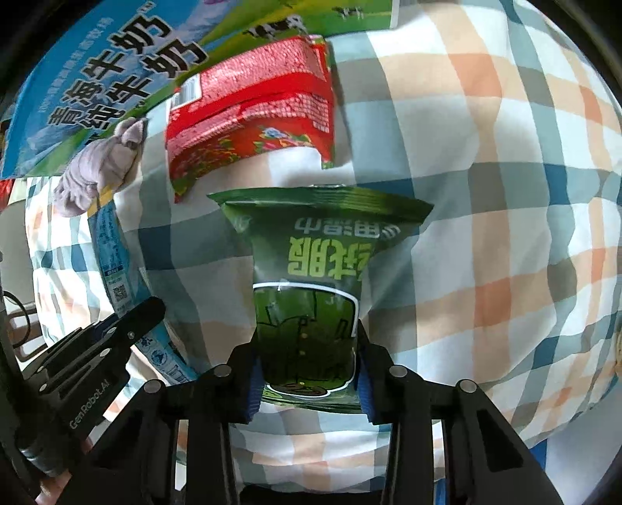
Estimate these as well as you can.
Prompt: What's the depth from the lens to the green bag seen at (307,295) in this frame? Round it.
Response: 0.08 metres

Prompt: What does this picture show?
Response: It shows a robot gripper's close view of several colourful packaged snacks lying on fabric, with a green packet between its jaws.

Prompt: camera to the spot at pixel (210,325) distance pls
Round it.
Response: 0.16 metres

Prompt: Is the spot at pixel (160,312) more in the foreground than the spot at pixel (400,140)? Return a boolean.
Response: false

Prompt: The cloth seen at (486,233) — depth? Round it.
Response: 0.11 metres

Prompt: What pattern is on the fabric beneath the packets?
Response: A checked plaid pattern

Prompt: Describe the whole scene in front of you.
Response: A black gripper reaches over a cloth-covered surface towards a shiny green snack packet. Above it are a red packet and a large blue and green package with white Chinese characters. On the left, a greyish bundled piece of fabric lies by a narrow blue packet, with another black gripper partly in view.

